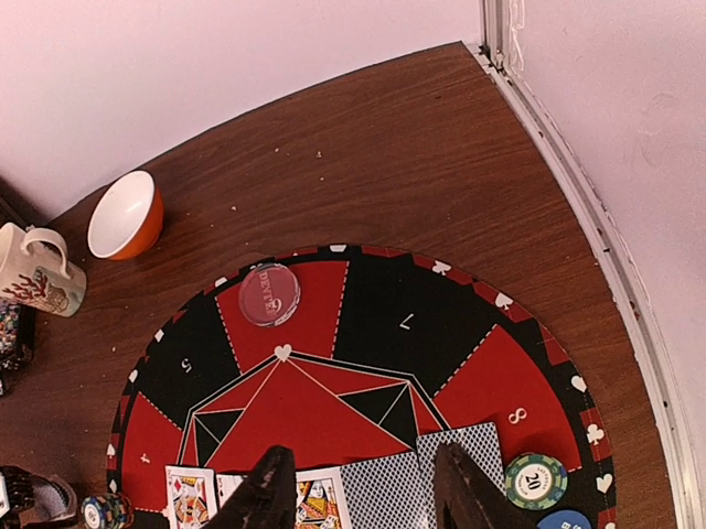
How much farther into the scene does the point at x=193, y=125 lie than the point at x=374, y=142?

8.8 cm

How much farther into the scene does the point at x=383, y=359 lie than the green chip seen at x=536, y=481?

8.5 cm

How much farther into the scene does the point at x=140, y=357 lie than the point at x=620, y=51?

13.8 cm

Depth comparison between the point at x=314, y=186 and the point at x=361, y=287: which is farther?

the point at x=314, y=186

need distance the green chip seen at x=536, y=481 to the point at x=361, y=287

20.9 cm

